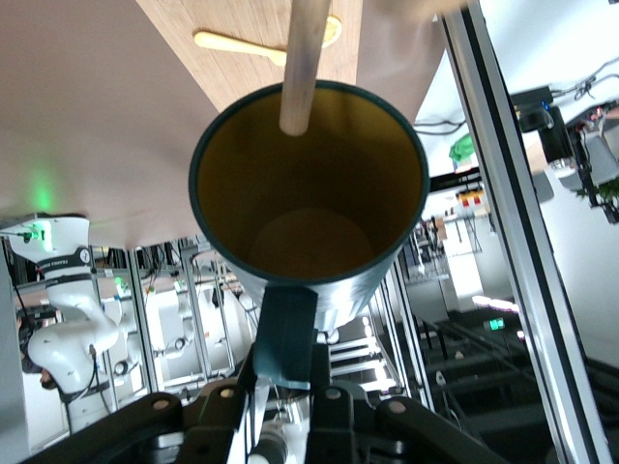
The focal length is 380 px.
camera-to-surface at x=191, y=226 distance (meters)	1.536
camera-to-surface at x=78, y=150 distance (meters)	0.683
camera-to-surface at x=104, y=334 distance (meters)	1.062
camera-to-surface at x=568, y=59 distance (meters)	0.778
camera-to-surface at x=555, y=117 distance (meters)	1.060
